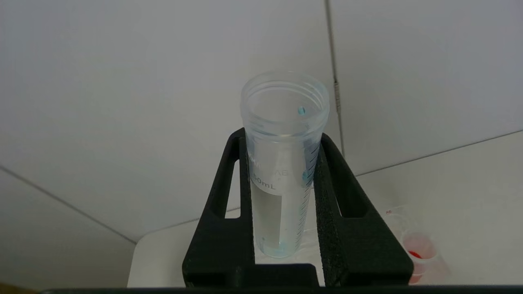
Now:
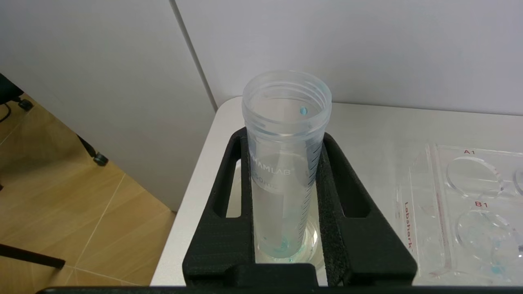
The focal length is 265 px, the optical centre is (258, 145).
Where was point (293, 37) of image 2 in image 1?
[158, 203]
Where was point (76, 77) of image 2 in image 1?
[34, 257]
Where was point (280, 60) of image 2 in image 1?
[159, 213]
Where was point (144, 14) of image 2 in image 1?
[67, 218]
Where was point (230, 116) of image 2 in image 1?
[146, 252]
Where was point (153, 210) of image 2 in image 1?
out of view
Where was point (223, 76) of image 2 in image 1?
[133, 228]
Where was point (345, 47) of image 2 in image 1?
[188, 199]
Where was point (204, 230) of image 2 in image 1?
on the gripper
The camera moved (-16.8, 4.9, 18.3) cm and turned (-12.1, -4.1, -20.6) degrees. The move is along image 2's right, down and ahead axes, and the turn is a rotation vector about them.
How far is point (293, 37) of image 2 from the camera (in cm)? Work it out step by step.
Same point in image 1: (158, 203)
Lens distortion: small
Without the rotation = (158, 203) rotated by (12.1, 4.1, 20.6) degrees = (176, 113)
Parallax in x = 176 - 293 = -117 px
Pixels from centre = 176 - 258 = -82 px
Depth = (focal length * move right - pixels from centre * move ahead) / parallax = (265 * (-16.8) - (-82) * 18.3) / (-117) = (-4452 - (-1500.6)) / (-117) = -2951.4 / (-117) = 25.2 cm
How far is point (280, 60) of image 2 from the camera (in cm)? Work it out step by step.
Same point in image 1: (159, 213)
Lens distortion: small
Without the rotation = (159, 213) rotated by (12.1, 4.1, 20.6) degrees = (174, 122)
Parallax in x = 174 - 280 = -106 px
Pixels from centre = 174 - 258 = -84 px
Depth = (focal length * move right - pixels from centre * move ahead) / parallax = (265 * (-16.8) - (-84) * 18.3) / (-106) = (-4452 - (-1537.2)) / (-106) = -2914.8 / (-106) = 27.5 cm
